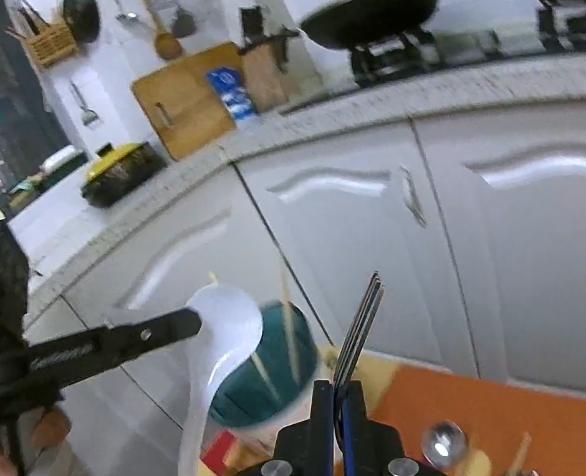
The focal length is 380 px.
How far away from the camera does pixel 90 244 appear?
2.063ft

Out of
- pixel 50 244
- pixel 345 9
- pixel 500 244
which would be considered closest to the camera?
pixel 500 244

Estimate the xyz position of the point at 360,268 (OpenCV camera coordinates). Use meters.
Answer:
(0.143, 0.064, 0.810)

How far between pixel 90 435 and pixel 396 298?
2.323 feet

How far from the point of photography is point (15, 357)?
0.459ft

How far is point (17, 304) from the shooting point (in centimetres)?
19.6

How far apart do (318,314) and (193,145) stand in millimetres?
609

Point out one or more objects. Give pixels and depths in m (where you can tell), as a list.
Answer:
- metal fork (361, 327)
- teal cup (283, 364)
- white spoon (224, 333): 0.240 m

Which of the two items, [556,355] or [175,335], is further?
[556,355]

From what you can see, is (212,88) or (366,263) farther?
(212,88)

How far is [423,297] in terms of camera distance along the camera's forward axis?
2.408 feet

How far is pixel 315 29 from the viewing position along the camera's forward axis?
2.409ft

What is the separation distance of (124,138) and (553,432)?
136.9cm

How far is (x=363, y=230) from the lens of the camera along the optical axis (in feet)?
2.419

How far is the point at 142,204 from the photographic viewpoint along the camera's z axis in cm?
70.0

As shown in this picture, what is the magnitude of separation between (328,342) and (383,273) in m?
0.393

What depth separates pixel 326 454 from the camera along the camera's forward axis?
82 mm

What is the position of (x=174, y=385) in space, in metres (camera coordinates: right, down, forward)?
(-0.261, 0.309, 0.758)
